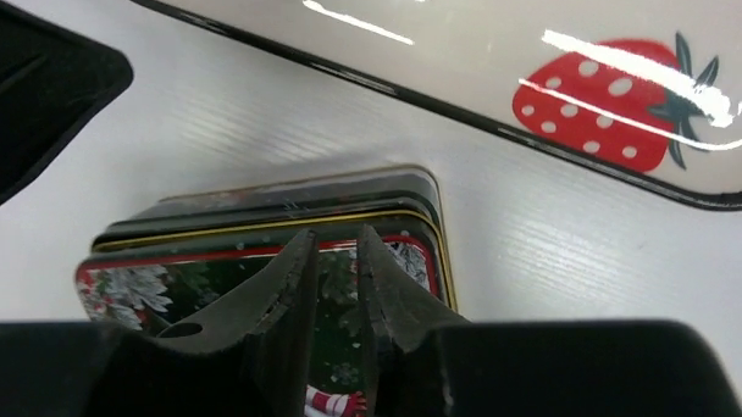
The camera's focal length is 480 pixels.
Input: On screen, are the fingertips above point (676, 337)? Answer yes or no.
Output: Yes
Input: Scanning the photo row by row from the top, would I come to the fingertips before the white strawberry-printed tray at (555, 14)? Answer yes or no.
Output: No
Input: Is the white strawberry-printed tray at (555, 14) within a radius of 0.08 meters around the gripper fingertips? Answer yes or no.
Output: No
